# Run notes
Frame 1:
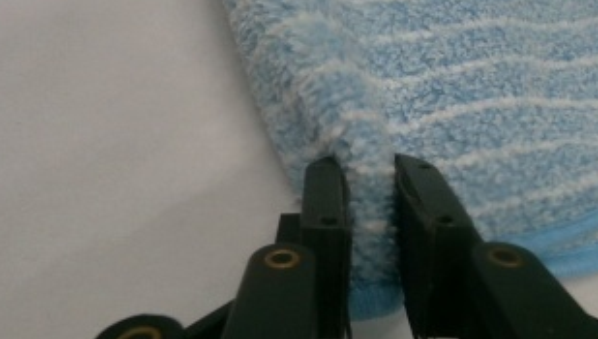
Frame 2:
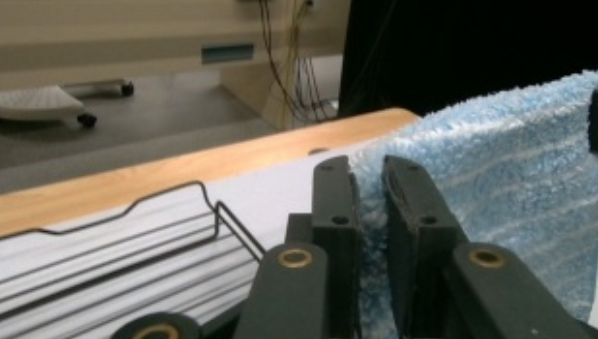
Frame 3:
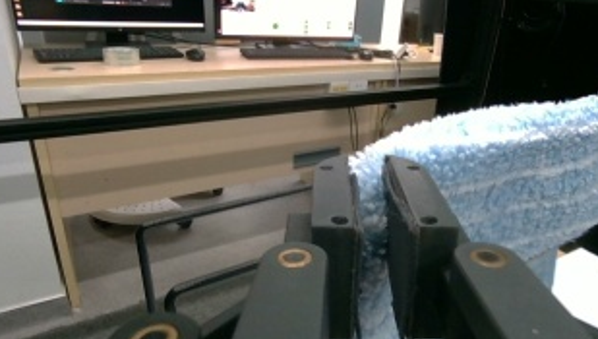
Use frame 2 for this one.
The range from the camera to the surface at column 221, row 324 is 2.7 inches.
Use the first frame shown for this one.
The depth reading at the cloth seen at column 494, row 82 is 5.1 inches.
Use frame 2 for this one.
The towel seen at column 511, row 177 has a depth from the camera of 5.4 inches.
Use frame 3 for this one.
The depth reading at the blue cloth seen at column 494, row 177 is 5.1 inches.
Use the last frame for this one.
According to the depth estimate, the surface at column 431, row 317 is 3.1 inches from the camera.
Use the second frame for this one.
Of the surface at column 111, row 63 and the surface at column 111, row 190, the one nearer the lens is the surface at column 111, row 190.
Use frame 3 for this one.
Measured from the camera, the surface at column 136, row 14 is 59.6 inches away.
